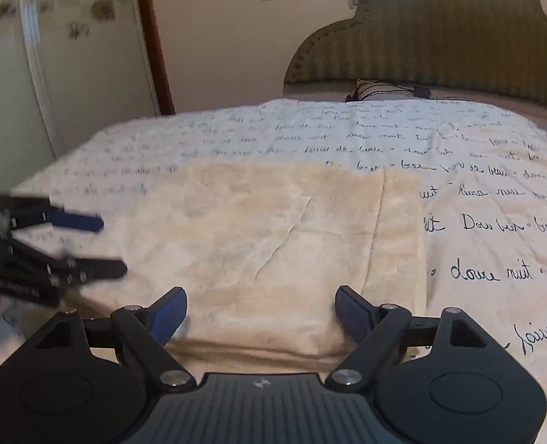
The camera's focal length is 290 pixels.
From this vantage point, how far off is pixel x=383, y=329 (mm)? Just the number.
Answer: 80
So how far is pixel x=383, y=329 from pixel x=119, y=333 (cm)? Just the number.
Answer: 7.9
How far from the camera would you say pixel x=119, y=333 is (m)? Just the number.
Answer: 0.073
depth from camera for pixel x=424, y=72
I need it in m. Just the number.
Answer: 1.165
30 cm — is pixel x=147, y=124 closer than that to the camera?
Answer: No.
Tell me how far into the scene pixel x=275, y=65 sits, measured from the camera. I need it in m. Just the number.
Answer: 1.386
